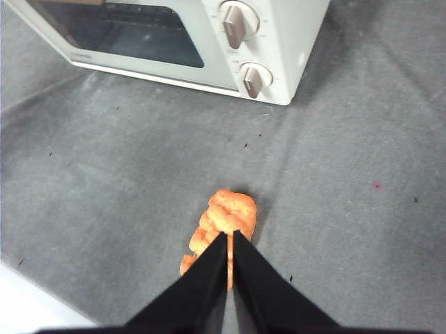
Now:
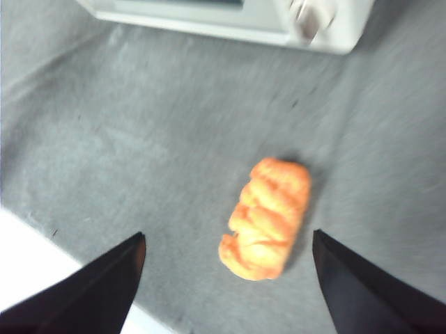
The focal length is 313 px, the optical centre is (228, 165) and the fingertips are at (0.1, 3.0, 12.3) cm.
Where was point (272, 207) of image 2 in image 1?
[225, 229]
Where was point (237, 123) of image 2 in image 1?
[198, 161]
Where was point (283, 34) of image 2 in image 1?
[235, 91]
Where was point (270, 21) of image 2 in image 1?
[225, 79]
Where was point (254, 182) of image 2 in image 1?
[211, 209]
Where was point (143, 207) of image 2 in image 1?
[110, 236]
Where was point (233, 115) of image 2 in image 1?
[195, 154]
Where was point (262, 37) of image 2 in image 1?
[218, 91]
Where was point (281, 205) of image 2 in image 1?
[232, 228]
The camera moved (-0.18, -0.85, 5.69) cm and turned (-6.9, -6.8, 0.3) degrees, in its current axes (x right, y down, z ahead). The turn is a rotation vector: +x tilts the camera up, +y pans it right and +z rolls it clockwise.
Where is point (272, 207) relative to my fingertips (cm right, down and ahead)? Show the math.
Same point in image 1: (225, 229)
Lens distortion: small
Corrected for the turn = (225, 229) rotated by (6.9, 6.8, -0.3) degrees = (262, 191)
Shift in y = 191 - 207 = -16 px
Pixels from centre = 191 - 165 = 26 px
Depth = (focal length · move down - pixels from centre · move ahead) / shift = (313 · (-0.85) - 26 · 5.69) / (-16) = (-266.05 - 147.94) / (-16) = -413.99 / (-16) = 25.9 cm
Right of the camera = (x - centre x) · depth / focal length = (272 - 228) · 25.9 / 313 = 3.6 cm
Down from the camera = (y - centre y) · depth / focal length = (207 - 165) · 25.9 / 313 = 3.5 cm
From the fingertips = (right, down, depth) - fingertips = (3.6, 3.5, 25.9) - (0.1, 3.0, 12.3) = (3.5, 0.5, 13.6) cm
Between the fingers? no
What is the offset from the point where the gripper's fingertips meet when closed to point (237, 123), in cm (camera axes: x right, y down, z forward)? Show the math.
Same point in image 1: (198, 161)
Lens distortion: small
Corrected for the turn = (198, 161) rotated by (6.9, 6.8, -0.3) degrees = (235, 123)
Shift in x = 235 - 237 = -2 px, too small to triangulate
Estimated depth ≈ 34.3 cm
Right of the camera = (x - centre x) · depth / focal length = (237 - 228) · 34.3 / 313 = 1.0 cm
Down from the camera = (y - centre y) · depth / focal length = (123 - 165) · 34.3 / 313 = -4.6 cm
From the fingertips = (right, down, depth) - fingertips = (1.0, -4.6, 34.3) - (0.1, 3.0, 12.3) = (0.9, -7.6, 22.0) cm
Between the fingers? no
